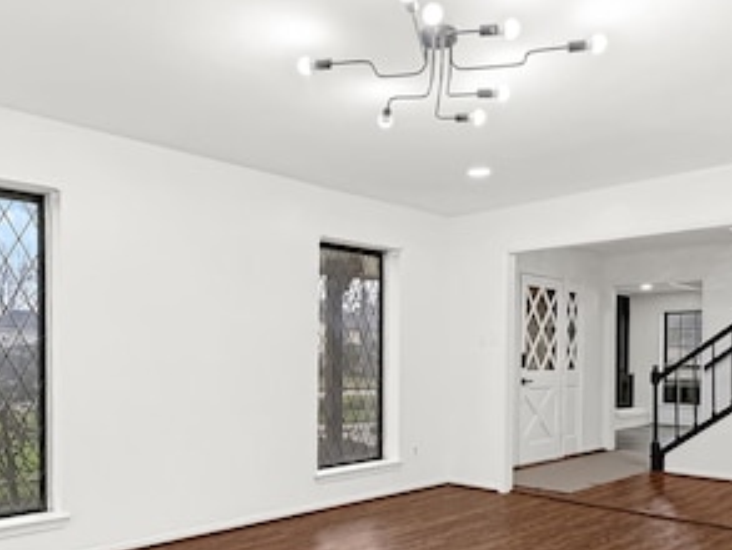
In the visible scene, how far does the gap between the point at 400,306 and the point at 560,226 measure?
5.01ft

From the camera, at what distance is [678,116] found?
13.4ft

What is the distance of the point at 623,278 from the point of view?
8830mm

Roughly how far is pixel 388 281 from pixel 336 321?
738 mm

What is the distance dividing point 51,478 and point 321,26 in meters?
2.94

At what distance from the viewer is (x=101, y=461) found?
4.02 meters

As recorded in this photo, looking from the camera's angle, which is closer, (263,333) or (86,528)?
(86,528)

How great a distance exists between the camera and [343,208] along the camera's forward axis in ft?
18.9

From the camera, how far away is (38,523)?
3.72 metres

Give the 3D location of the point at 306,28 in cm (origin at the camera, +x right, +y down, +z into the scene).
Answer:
(-26, -100, 301)

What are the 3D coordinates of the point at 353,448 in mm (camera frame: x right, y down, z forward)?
(-117, 1555, 5889)

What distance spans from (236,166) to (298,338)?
1.35 m

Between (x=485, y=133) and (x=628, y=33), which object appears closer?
(x=628, y=33)

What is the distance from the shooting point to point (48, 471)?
3.93 metres

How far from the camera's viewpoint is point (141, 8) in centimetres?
285

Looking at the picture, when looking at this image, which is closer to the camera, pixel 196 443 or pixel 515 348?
pixel 196 443

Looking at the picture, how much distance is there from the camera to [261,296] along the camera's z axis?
5034 mm

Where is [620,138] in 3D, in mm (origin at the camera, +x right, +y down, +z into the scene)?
(1580, -814, 4462)

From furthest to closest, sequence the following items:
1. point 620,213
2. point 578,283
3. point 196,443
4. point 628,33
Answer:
point 578,283
point 620,213
point 196,443
point 628,33

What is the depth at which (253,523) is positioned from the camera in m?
4.77

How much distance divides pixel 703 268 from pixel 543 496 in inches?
150

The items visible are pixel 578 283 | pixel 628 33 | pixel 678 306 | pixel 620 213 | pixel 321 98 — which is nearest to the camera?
pixel 628 33

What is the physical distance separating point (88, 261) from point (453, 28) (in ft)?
8.24
